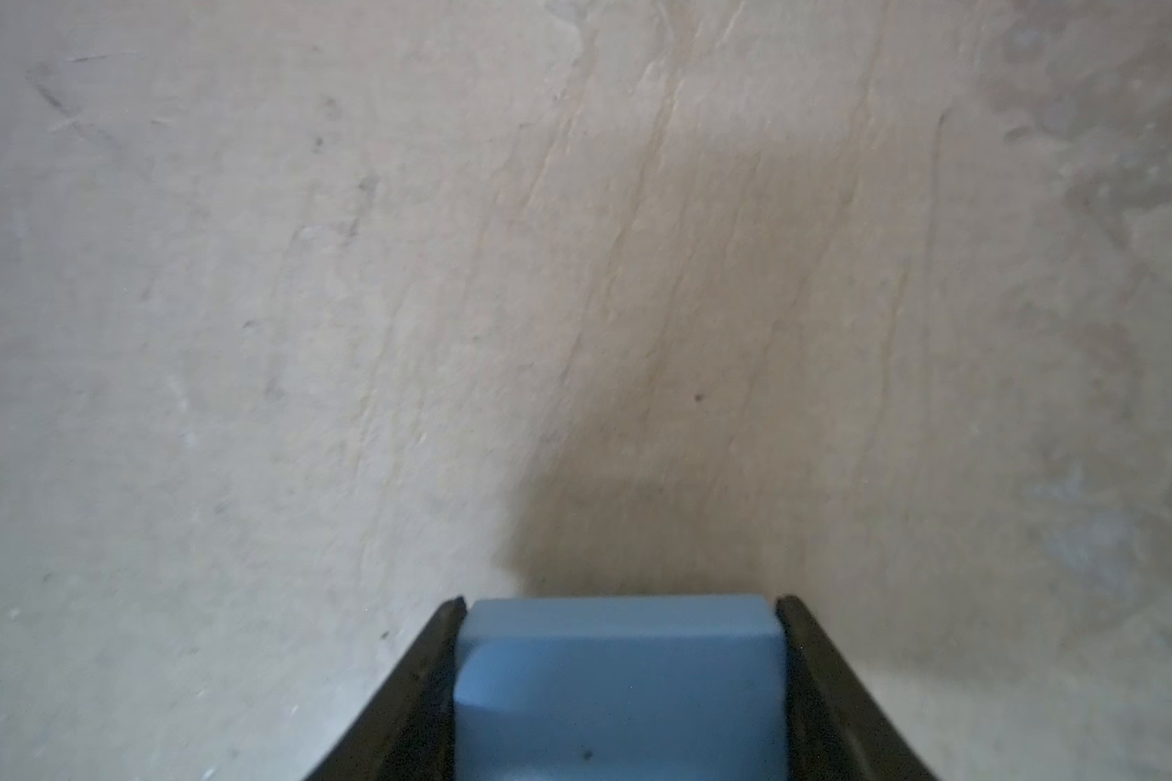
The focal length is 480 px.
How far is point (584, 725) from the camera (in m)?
0.079
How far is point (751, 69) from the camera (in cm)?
11.4
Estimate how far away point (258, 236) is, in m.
0.122
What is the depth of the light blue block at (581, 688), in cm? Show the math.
Real size ≈ 5.5 cm
Edges: (455, 688), (785, 688)
Size in the image = 785 - 455 = 330 px
Depth = focal length × real size / size in the image = 480 × 5.5 / 330 = 8.0 cm
